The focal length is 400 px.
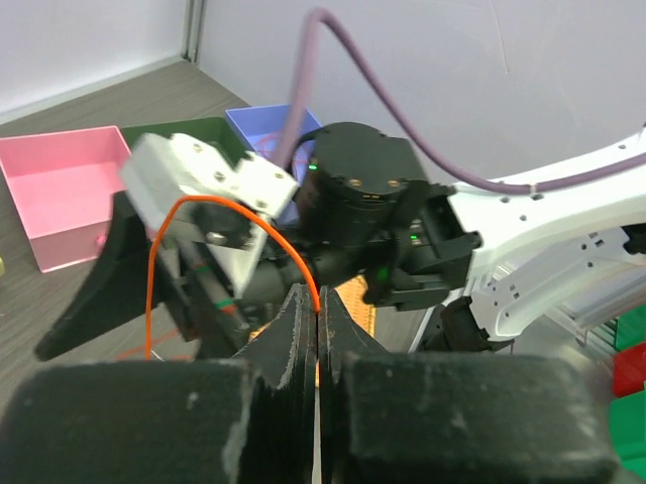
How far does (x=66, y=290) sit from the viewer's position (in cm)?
48.5

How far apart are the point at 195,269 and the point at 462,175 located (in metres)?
0.201

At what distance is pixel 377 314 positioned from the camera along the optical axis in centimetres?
63.4

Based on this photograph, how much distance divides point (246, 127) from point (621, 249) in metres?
0.609

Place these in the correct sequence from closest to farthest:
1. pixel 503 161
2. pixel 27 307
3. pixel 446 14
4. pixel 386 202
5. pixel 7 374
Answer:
pixel 386 202 → pixel 7 374 → pixel 27 307 → pixel 446 14 → pixel 503 161

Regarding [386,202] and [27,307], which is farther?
[27,307]

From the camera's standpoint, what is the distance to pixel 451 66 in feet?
2.146

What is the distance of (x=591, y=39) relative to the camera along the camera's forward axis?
0.548m

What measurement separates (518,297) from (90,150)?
2.022 feet

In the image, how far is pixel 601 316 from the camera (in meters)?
0.765

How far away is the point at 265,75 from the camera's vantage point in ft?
2.746

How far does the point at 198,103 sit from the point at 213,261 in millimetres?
676

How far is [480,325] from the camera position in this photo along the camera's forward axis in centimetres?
49.5

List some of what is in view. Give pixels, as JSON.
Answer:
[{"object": "orange-red cable", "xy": [271, 231]}]

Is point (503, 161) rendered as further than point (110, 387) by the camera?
Yes

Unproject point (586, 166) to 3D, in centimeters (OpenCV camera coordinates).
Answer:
(19.3, -5.7, 28.7)

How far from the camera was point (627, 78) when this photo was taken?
1.816 ft

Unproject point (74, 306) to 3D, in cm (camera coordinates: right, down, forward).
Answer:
(-14.8, 3.7, 23.3)
